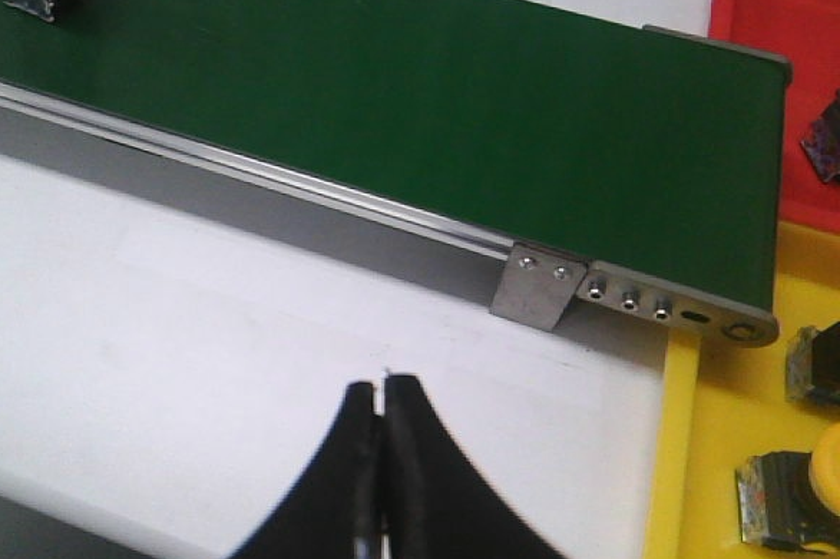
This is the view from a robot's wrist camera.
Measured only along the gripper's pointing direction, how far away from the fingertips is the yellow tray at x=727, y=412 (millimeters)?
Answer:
195 millimeters
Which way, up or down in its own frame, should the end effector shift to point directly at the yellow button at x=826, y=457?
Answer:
down
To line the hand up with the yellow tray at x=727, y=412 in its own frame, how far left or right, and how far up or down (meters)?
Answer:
right by 0.164 meters / down by 0.126 meters
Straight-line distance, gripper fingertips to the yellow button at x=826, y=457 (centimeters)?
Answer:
21.8 centimeters
